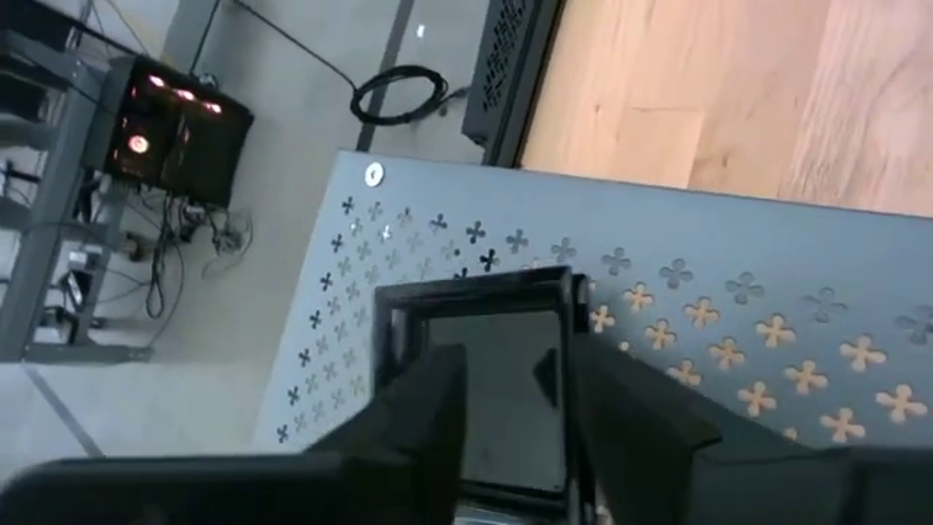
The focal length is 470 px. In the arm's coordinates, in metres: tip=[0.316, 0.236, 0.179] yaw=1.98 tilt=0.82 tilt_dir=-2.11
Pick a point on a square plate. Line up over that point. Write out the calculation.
Square plate: at (489, 385)
Where the gripper would land: (542, 355)
Error right in the picture ≈ -0.016 m
Error up in the picture ≈ -0.007 m
Picture right, in the arm's axes = (cos(yaw), sin(yaw)) = (cos(1.98), sin(1.98)) = (-0.398, 0.917)
Picture up, in the arm's axes = (-sin(yaw), cos(yaw)) = (-0.917, -0.398)
Move = error right × picture right + error up × picture up = -0.016 × (-0.398, 0.917) + (-0.007) × (-0.917, -0.398) = (0.013, -0.012) m
Goal = tip + move = (0.316, 0.236) + (0.013, -0.012) = (0.329, 0.224) m
Distance to move = √(0.013² + (-0.012)²) = 0.018 m
Lined up before the move (within 0.02 m)? 0.018 < 0.02, so yes
